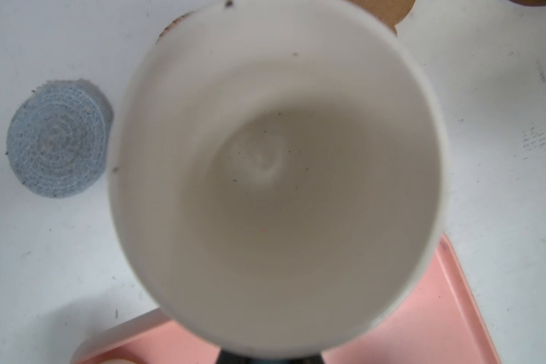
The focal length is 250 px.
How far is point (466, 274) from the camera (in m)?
0.23
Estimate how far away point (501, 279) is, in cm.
22.7
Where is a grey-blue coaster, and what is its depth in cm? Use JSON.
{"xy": [57, 140], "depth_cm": 24.4}
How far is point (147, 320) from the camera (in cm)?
23.9
